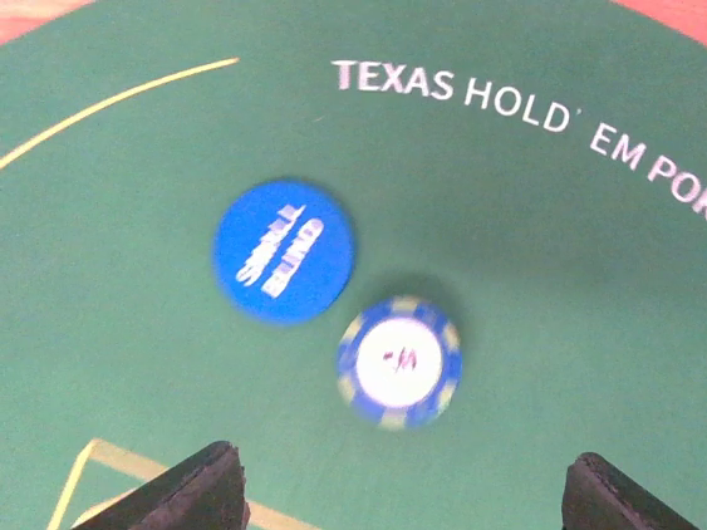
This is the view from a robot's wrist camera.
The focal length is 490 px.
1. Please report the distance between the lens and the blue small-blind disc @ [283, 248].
16.5 cm
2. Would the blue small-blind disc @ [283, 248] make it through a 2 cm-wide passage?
no
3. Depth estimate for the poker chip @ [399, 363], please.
15.6 cm
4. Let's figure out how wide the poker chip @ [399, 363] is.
4.0 cm
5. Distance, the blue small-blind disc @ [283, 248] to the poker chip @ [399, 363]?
5.5 cm
